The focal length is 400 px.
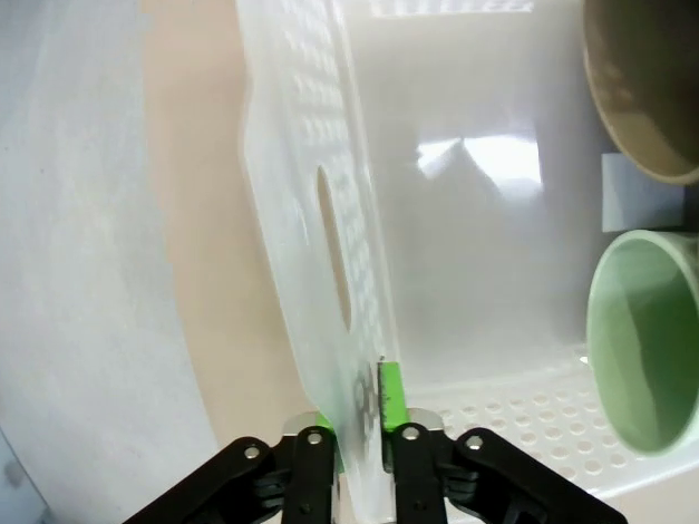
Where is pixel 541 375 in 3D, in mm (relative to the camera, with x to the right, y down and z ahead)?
(102, 60, 192)

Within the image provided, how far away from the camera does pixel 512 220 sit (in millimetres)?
169

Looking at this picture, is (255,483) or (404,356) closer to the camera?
(255,483)

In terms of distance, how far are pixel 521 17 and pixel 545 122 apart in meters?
0.047

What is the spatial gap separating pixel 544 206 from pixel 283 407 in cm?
17.9

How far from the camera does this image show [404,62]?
0.155 meters

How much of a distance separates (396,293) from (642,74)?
15.3 centimetres

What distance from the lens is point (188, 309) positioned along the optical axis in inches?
8.49

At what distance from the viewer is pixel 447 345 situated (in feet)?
0.640

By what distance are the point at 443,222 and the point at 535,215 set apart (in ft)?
0.140

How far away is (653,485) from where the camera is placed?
0.205 meters

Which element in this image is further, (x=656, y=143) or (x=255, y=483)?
(x=656, y=143)

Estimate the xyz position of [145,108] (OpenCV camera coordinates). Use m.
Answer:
(-0.109, -0.082, 0.186)

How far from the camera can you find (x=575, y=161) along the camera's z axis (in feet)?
0.508

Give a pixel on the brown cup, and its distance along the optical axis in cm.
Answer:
(651, 85), 12.4 cm

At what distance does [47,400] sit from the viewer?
0.563 m

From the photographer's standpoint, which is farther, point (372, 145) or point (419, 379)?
point (419, 379)

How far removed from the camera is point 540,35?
0.139m

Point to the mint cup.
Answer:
(651, 340)
